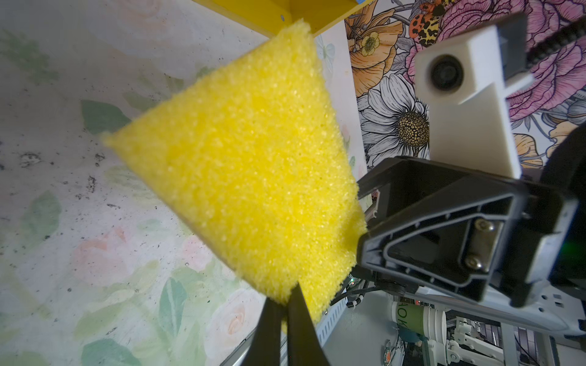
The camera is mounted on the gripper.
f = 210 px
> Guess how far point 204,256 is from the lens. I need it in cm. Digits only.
23.4
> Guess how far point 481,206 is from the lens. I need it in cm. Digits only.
10.6
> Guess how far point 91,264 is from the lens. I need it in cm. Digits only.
16.4
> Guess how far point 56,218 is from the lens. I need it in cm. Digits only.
15.2
